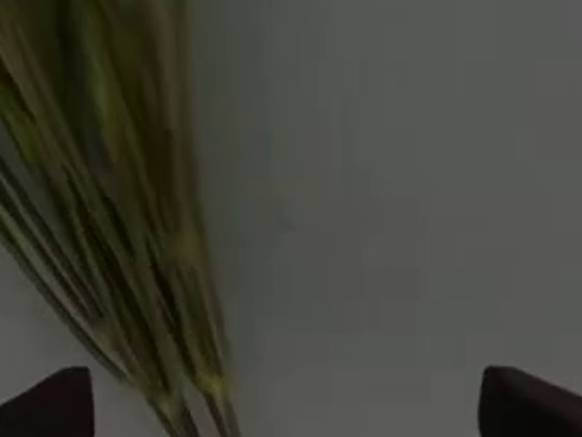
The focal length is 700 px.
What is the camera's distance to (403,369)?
0.560 ft

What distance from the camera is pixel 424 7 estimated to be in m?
0.169

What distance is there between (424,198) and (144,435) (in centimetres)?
9.0

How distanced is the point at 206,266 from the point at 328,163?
38 millimetres

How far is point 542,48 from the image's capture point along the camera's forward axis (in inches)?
6.72

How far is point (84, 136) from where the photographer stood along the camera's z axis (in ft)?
0.525

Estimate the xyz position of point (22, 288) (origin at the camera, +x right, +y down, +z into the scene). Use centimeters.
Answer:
(-6.6, 1.7, 16.4)

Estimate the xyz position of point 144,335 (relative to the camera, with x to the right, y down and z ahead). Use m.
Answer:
(-0.036, 0.029, 0.166)

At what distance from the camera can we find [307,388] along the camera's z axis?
16.9 cm

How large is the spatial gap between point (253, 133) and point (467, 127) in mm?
51

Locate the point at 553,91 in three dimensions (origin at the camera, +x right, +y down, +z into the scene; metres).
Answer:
(0.061, -0.029, 0.171)

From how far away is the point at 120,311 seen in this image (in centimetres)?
16.2

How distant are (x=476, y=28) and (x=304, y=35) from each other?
0.040 meters

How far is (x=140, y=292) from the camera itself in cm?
16.3

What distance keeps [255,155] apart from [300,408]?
63 mm

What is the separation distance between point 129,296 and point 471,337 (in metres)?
0.084

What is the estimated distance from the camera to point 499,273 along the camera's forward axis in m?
0.171

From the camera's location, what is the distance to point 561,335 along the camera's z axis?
173mm
